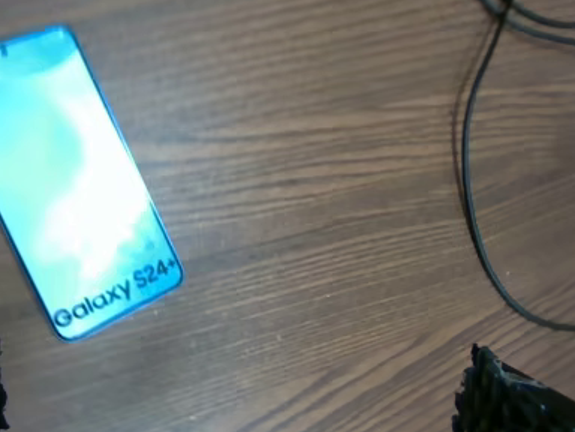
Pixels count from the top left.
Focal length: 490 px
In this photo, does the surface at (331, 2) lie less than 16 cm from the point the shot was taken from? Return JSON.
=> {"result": false}
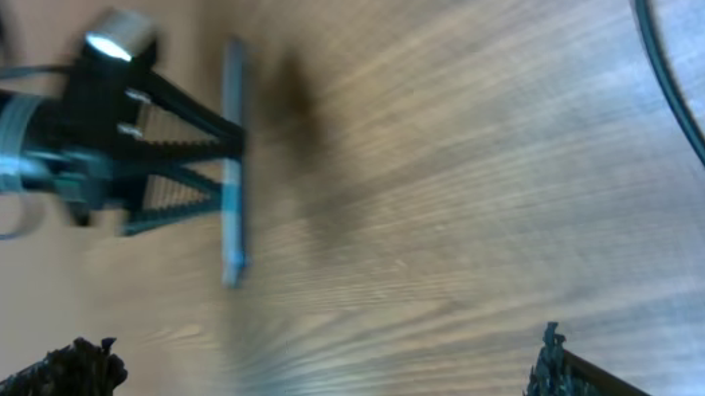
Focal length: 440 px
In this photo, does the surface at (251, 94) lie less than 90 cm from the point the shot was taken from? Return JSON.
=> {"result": true}
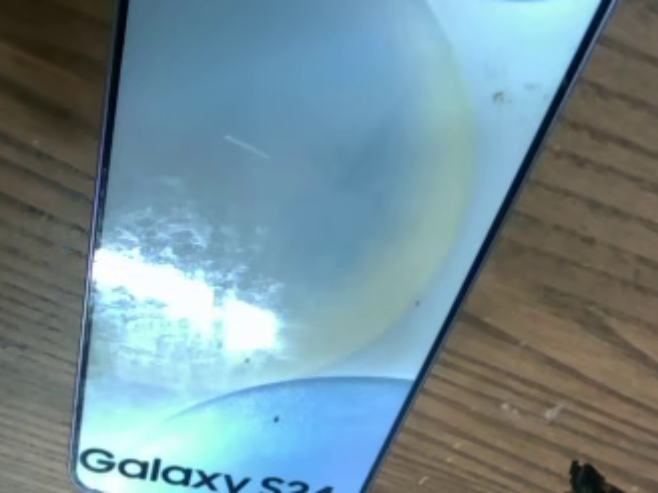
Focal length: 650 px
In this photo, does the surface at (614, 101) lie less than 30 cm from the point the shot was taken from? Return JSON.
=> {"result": true}
